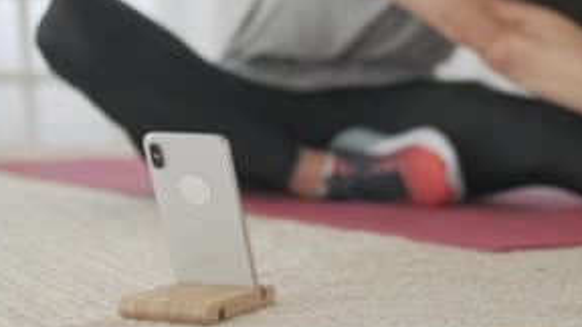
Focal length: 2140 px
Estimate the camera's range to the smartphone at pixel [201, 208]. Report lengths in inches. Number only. 83.6
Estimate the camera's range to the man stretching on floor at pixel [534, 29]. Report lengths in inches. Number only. 109.2
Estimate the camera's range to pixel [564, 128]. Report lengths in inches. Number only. 114.9
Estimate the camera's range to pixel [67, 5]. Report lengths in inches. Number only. 116.1
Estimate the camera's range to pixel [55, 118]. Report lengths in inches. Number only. 232.7
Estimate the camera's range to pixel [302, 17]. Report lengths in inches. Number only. 122.0
